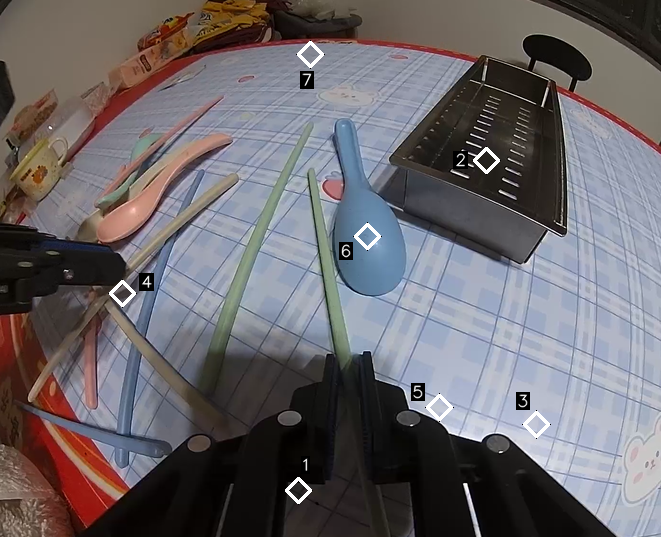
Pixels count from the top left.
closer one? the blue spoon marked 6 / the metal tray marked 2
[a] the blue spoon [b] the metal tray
a
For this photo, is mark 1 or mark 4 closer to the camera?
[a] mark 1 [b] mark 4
a
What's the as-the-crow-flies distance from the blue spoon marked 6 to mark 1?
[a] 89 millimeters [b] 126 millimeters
b
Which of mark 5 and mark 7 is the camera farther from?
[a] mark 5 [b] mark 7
b
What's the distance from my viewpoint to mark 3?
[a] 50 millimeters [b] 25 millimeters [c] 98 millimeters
c
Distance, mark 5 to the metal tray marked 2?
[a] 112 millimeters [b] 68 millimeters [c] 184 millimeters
c
